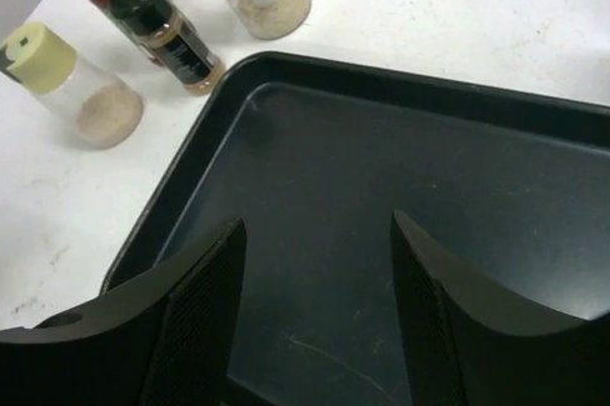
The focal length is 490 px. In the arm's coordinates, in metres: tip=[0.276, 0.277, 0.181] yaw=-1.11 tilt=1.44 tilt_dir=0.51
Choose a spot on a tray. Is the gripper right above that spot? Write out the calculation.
Tray: pixel (590, 206)
Going straight down, the gripper lands at: (422, 335)
Error right in the image ≈ 0.104 m
Error up in the image ≈ 0.062 m
Image right, in the arm's axes = (cos(yaw), sin(yaw)) = (cos(-1.11), sin(-1.11)) = (0.445, -0.896)
Image up, in the arm's axes = (-sin(yaw), cos(yaw)) = (0.896, 0.445)
Move = error right · image right + error up · image up = 0.104 · (0.445, -0.896) + 0.062 · (0.896, 0.445) = (0.102, -0.066) m
Goal = tip + move = (0.276, 0.277) + (0.102, -0.066) = (0.378, 0.211) m
Distance to move = √(0.102² + (-0.066)²) = 0.121 m
Lined up (within 0.02 m)? 0.121 ≥ 0.02, so no
